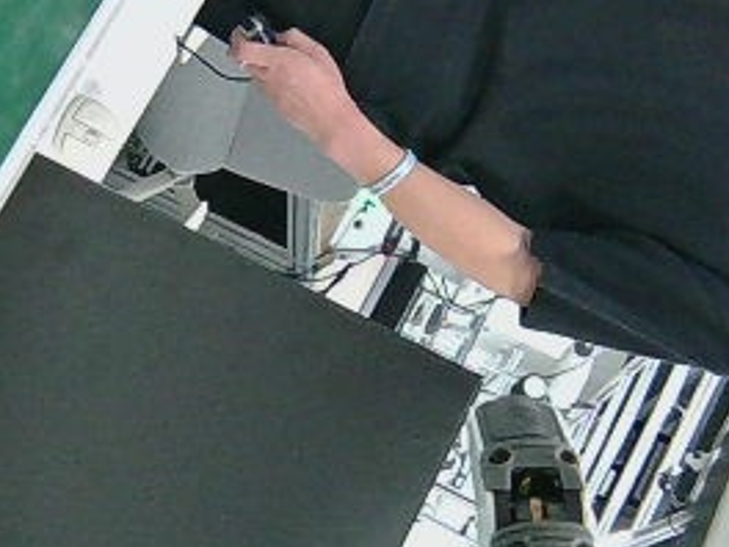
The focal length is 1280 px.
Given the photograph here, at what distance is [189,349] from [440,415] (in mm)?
121

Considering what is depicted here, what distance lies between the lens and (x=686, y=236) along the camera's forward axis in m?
1.284

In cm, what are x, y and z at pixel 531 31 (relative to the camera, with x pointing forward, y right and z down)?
(125.3, 15.5, -22.4)

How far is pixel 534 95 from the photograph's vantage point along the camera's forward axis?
4.153 ft

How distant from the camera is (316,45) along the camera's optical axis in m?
1.176

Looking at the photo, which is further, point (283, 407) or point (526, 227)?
point (526, 227)

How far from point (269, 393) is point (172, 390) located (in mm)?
47

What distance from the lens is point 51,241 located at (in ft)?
2.000

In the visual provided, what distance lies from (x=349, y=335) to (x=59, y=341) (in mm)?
140

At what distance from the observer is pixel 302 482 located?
1.900 feet

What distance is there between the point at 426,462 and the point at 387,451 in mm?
18

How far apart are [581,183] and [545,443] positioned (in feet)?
3.602

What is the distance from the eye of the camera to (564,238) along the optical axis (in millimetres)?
1278

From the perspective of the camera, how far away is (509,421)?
0.212 meters

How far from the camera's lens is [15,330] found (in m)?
0.608

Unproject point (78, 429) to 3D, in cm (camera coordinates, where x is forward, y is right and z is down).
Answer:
(59.9, -13.6, 7.4)

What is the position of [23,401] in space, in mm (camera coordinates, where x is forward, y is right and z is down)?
(605, -164, 61)

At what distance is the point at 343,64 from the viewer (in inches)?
49.76

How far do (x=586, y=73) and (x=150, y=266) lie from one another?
2.432 feet
